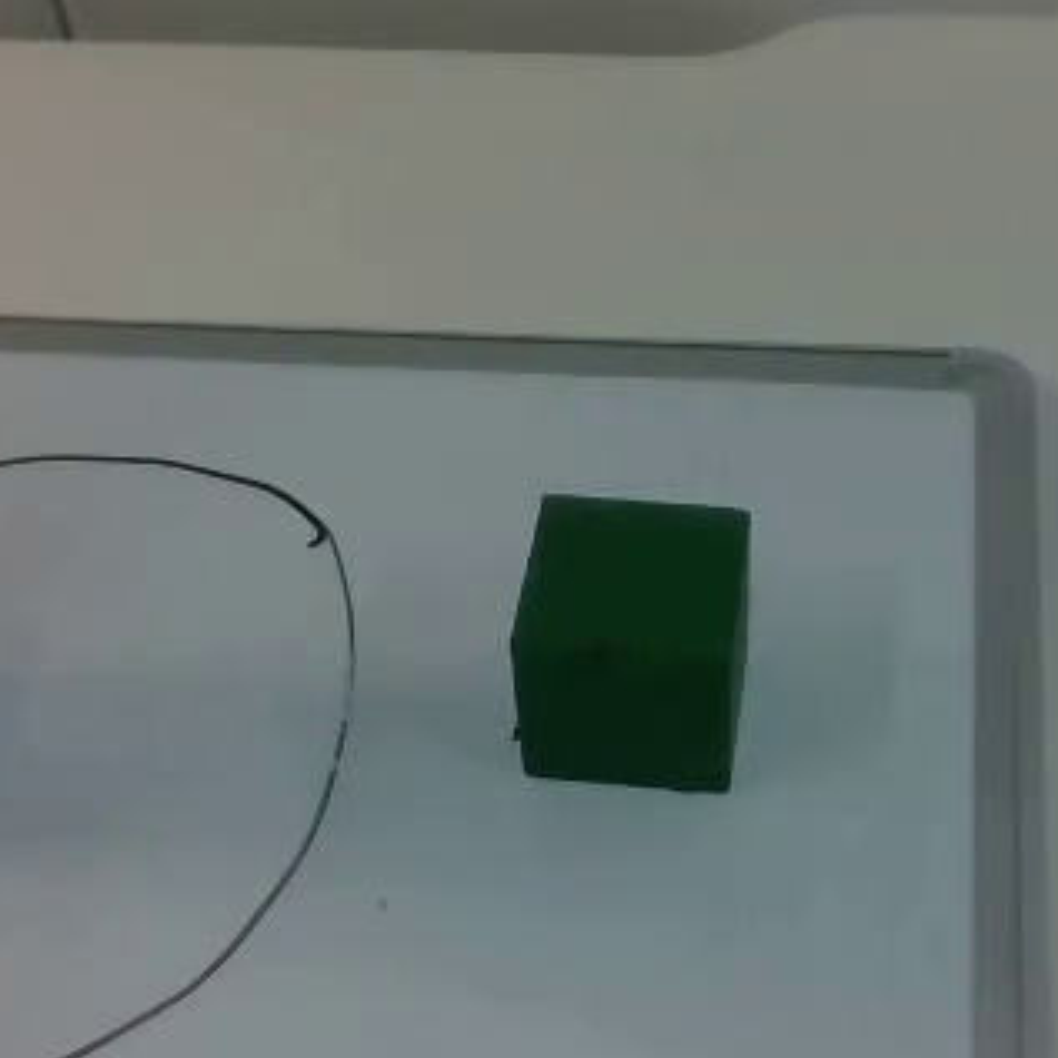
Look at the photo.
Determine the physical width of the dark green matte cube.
2 inches
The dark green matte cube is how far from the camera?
18 inches
